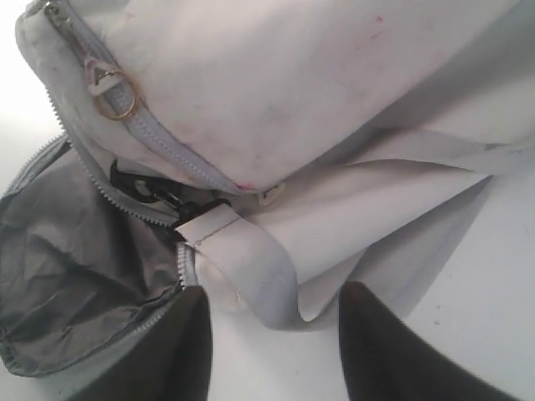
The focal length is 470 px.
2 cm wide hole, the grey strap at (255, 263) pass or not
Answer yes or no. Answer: No
